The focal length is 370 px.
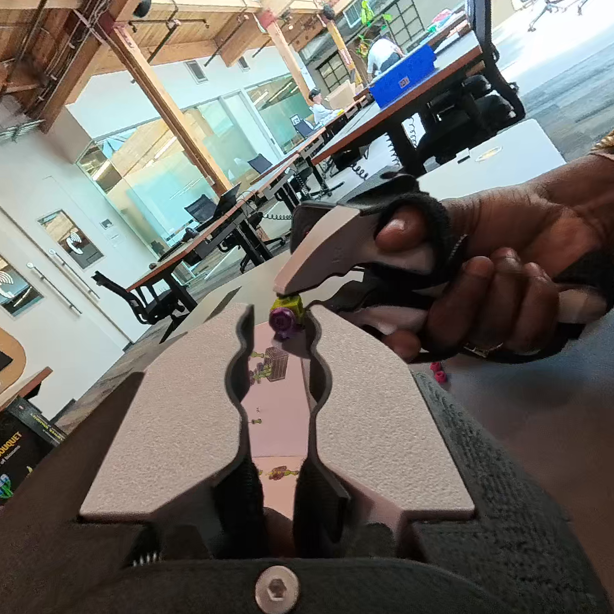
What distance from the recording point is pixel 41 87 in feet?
15.06

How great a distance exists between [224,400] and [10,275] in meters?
5.43

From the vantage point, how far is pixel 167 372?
0.299ft

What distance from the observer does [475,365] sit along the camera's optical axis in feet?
0.78

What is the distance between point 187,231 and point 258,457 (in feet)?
9.38

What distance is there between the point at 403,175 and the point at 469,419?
5.55 inches

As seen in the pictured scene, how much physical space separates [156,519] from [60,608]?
0.055ft

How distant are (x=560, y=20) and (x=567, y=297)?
618.8 centimetres

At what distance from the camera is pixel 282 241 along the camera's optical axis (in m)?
4.60

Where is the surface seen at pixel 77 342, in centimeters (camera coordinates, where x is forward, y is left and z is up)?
(456.8, 299.8, -49.1)

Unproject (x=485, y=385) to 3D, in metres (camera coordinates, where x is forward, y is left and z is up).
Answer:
(0.221, -0.103, -0.048)

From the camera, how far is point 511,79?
13.296ft

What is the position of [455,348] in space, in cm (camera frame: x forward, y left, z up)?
(17.6, -6.8, -2.1)

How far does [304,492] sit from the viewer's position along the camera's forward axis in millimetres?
210

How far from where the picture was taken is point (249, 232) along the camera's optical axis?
11.945 ft

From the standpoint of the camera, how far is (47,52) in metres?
4.34

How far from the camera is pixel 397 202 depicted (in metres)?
0.17
